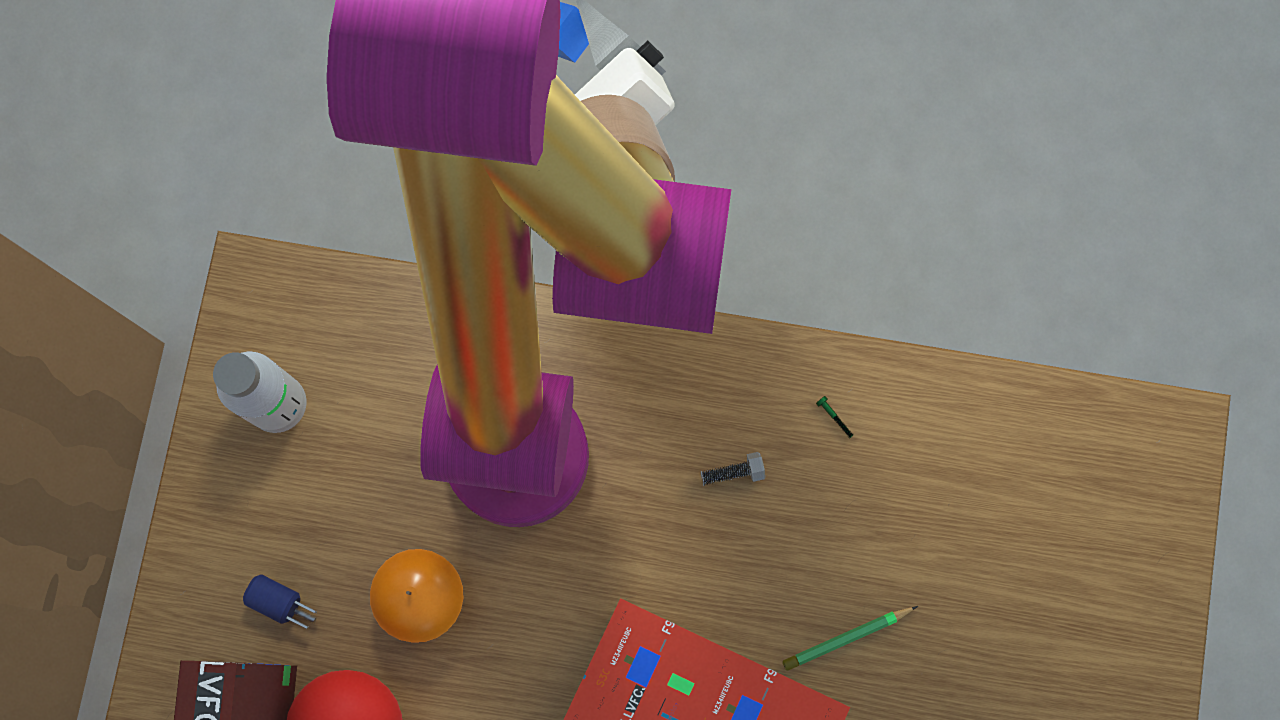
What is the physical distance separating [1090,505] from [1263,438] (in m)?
0.813

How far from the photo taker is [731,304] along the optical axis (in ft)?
6.440

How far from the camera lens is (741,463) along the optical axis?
3.990ft

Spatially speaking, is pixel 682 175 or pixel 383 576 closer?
pixel 383 576

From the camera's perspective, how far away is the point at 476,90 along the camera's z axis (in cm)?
68.9

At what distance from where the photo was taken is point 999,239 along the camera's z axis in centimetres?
197.3

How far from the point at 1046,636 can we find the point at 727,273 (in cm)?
85.8

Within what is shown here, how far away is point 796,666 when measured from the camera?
46.88 inches

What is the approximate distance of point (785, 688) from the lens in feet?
3.806

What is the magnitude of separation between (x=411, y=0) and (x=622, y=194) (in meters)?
0.169

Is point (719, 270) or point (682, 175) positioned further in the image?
point (682, 175)

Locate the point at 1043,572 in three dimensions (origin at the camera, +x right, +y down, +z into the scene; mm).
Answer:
(306, 161, 1207)

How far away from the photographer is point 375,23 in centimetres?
68.9

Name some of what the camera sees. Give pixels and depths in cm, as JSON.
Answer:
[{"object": "bolt", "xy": [736, 470], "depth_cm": 121.2}, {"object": "bottle", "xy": [259, 391], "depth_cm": 113.9}]

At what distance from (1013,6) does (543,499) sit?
1150 millimetres

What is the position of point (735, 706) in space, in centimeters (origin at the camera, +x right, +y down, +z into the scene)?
(6.9, 25.2, 115.8)

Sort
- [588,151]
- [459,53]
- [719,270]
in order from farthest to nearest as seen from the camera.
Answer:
1. [719,270]
2. [588,151]
3. [459,53]

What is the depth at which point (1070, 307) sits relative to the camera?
1955 mm
